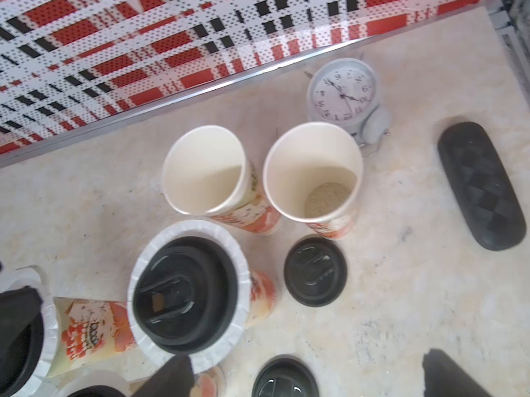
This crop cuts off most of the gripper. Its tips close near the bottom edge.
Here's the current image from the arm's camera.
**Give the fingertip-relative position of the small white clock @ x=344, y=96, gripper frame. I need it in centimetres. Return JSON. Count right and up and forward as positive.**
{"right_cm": 5.3, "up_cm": 5.8, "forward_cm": 36.6}

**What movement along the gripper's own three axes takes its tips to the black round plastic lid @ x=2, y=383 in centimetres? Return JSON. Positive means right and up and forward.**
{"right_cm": -27.5, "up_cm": -14.8, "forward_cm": 9.7}

